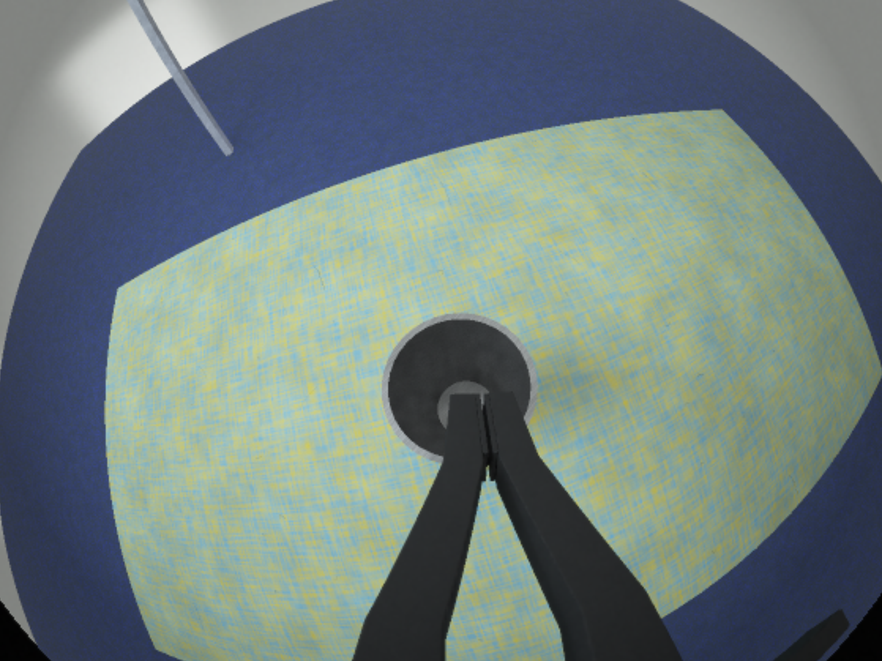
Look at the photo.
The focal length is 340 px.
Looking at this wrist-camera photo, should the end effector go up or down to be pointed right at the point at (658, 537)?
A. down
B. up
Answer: A. down
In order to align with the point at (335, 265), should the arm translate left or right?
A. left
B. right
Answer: A. left
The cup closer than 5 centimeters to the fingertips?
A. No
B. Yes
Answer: A. No
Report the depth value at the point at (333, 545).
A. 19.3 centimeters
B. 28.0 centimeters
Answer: A. 19.3 centimeters
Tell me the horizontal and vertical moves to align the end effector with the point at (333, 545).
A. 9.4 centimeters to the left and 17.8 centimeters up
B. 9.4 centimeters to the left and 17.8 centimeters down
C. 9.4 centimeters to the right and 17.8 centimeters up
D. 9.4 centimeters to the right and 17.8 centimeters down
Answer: B. 9.4 centimeters to the left and 17.8 centimeters down
